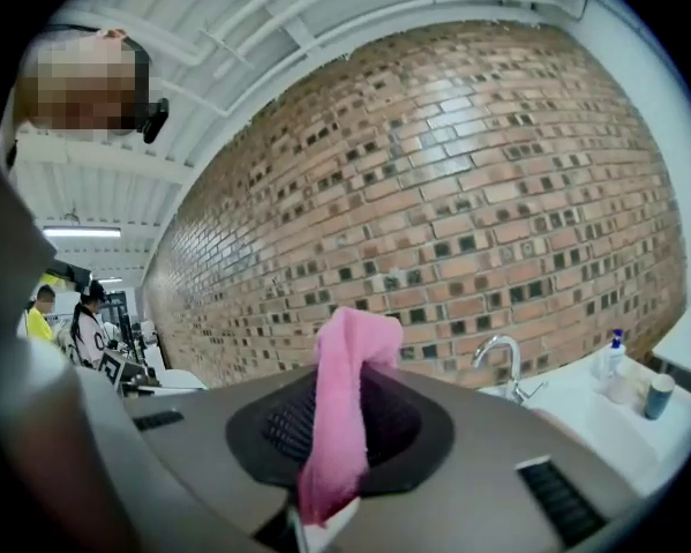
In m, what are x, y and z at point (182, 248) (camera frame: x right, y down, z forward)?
(-1.518, -0.256, 1.259)

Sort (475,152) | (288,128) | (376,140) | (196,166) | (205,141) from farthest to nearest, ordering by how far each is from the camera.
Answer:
(196,166)
(205,141)
(288,128)
(376,140)
(475,152)

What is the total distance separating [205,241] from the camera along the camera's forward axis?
40.47 inches

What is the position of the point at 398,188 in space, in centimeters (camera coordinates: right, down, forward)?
(17.2, -28.3, 51.4)

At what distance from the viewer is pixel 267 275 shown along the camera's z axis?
767mm

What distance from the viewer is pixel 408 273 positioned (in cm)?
52.0

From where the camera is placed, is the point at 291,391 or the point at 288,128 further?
the point at 288,128

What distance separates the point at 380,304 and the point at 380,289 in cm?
5.0

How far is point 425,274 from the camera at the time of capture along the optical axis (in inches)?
19.68

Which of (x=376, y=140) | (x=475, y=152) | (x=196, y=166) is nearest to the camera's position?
(x=475, y=152)

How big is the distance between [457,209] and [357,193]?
330mm

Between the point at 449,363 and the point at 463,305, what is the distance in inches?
7.64

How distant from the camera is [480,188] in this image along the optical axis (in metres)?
0.411

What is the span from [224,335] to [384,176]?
1.268 m

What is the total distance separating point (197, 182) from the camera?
111.0 centimetres

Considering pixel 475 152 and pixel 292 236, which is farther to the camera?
pixel 292 236

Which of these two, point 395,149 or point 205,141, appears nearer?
point 395,149

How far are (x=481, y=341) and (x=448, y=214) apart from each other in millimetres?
400

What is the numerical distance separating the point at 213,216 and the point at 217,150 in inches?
22.42

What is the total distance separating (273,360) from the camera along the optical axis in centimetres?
79.2

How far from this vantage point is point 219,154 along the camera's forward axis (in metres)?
0.956

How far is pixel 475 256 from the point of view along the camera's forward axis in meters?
0.436

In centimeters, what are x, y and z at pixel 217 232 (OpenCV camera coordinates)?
(-82.3, -28.1, 95.2)
